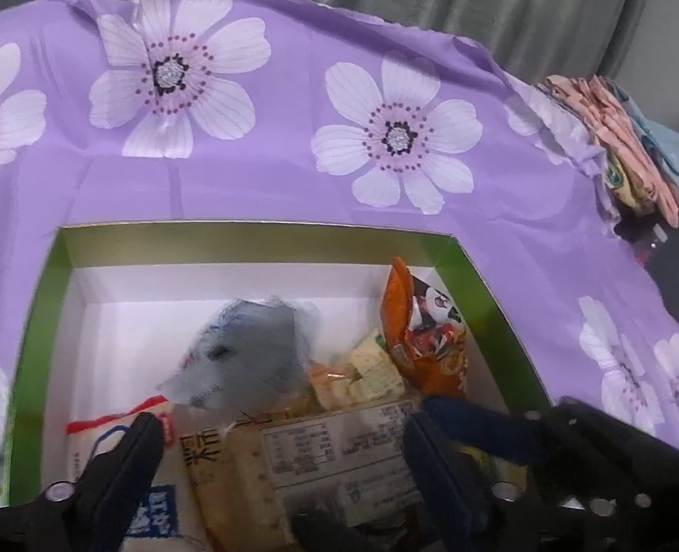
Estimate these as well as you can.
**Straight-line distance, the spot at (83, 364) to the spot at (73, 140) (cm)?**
32.3 cm

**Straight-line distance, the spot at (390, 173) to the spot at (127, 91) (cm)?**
33.4 cm

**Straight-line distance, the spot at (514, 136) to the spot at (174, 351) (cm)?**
52.8 cm

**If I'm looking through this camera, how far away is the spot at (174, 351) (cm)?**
20.8 cm

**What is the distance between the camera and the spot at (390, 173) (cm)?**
46.0 cm

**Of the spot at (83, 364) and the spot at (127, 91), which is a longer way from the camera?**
the spot at (127, 91)

